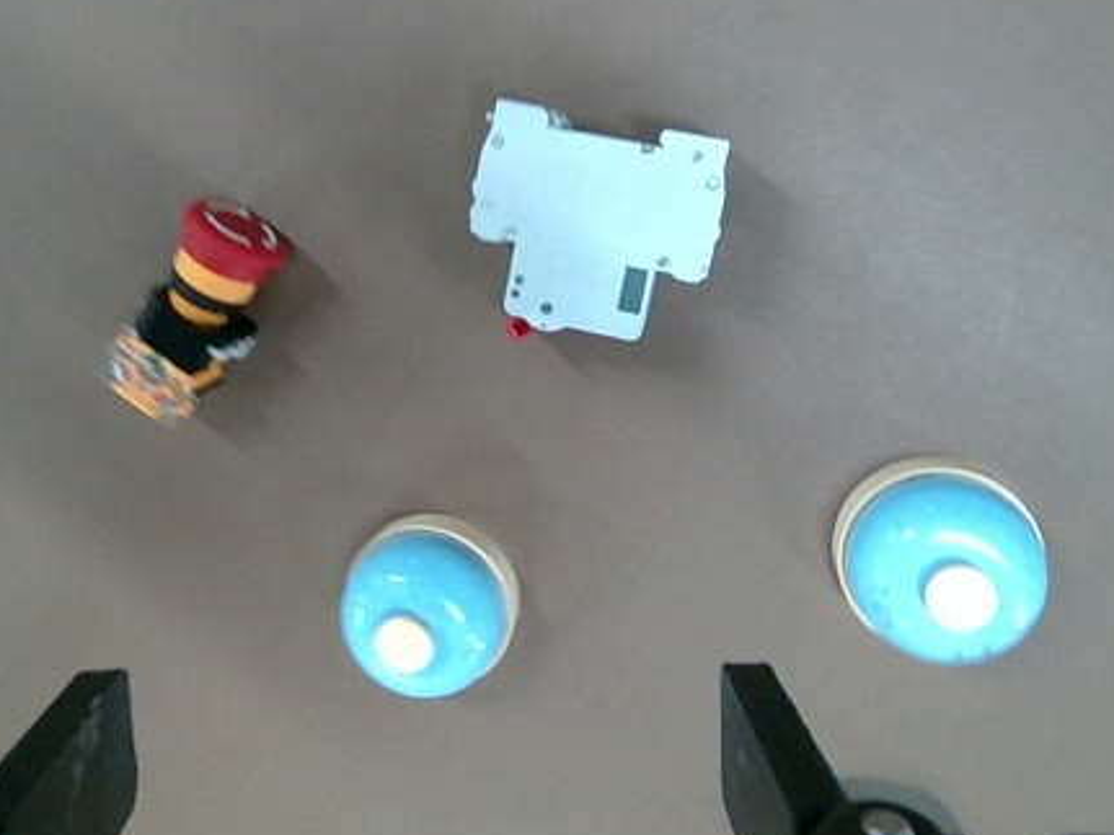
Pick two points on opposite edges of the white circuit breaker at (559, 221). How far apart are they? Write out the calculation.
True size ≈ 7.7 cm
Edge pixels: (472, 205), (714, 250)
Size in the image = √((714 - 472)² + (250 - 205)²) = 246 px
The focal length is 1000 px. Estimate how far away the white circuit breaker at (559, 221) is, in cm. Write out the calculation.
Depth = focal length × true size / size in the image = 1000 × 7.7 / 246 = 31.3 cm
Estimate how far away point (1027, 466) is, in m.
0.33
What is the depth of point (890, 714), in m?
0.35
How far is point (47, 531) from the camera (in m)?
0.41
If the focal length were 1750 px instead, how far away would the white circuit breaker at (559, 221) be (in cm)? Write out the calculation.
Depth = focal length × true size / size in the image = 1750 × 7.7 / 246 = 54.8 cm
